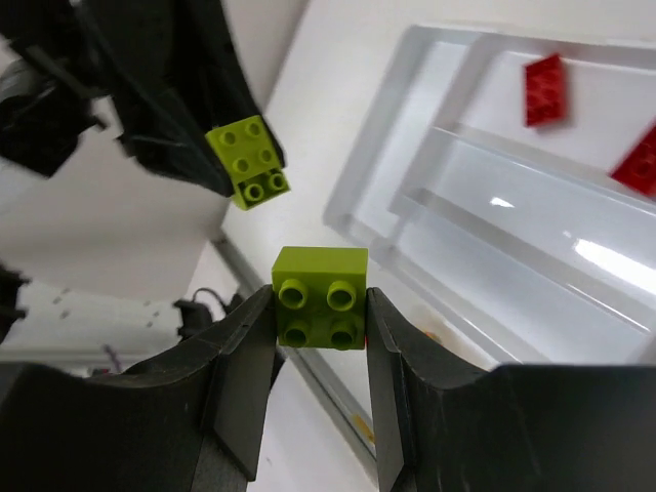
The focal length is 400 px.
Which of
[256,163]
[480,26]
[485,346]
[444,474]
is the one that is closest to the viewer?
[444,474]

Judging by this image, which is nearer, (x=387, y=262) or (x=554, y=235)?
(x=554, y=235)

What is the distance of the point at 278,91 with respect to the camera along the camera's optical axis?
777 millimetres

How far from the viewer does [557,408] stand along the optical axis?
1.26 inches

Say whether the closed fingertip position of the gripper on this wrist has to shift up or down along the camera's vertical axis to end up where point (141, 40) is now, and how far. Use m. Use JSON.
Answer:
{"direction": "up", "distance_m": 0.132}

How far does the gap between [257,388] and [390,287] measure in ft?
1.260

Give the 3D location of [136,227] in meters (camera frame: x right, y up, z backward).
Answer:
(-0.395, 0.032, -0.789)

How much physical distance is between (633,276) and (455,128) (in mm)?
231

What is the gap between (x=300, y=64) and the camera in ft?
2.393

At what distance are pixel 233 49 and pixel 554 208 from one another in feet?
0.955

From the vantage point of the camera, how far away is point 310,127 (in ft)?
2.209

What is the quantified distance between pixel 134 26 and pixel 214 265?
655 millimetres

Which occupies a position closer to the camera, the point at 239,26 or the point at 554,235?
the point at 554,235

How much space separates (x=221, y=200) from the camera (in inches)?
33.78

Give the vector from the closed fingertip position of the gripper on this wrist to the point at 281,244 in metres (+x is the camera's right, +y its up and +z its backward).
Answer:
(-0.088, 0.017, -0.529)

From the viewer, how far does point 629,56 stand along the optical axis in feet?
1.043

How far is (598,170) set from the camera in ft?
1.088

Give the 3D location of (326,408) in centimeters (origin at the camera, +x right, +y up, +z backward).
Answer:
(-1.4, -21.6, -52.4)

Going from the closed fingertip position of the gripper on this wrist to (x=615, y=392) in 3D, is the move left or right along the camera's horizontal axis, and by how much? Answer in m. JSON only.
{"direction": "right", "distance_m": 0.029}

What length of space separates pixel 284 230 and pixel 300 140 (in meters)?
0.155

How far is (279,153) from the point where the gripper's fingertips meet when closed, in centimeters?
12.0

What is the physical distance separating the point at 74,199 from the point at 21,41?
51.5 centimetres

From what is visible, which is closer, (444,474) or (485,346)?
(444,474)

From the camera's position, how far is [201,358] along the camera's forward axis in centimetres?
8.2

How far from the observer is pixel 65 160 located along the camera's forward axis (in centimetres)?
31.8

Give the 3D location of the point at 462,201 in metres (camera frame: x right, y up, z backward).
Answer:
(0.133, 0.044, -0.425)

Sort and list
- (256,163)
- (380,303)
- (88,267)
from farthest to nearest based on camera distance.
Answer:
(88,267), (256,163), (380,303)
